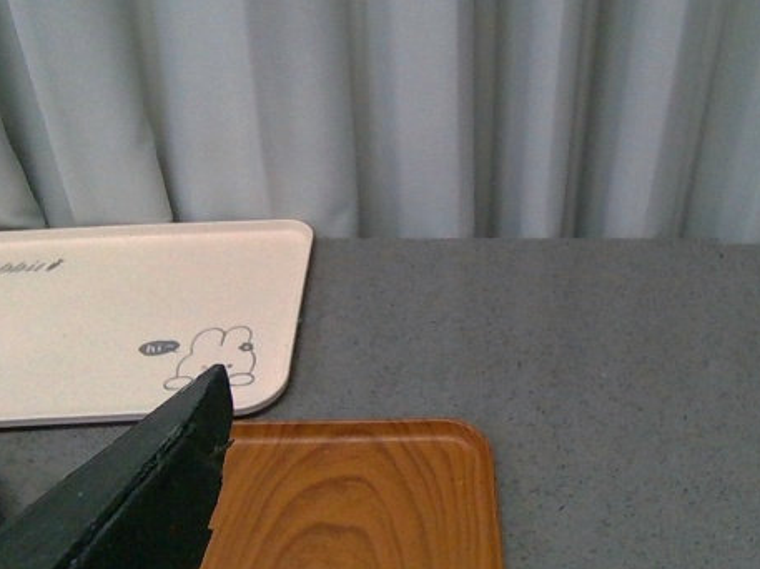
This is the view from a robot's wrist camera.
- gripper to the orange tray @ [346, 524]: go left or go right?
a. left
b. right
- a
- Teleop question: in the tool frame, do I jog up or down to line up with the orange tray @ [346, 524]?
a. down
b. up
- a
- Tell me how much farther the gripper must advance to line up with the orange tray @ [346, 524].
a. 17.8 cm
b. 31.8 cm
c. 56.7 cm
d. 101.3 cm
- a
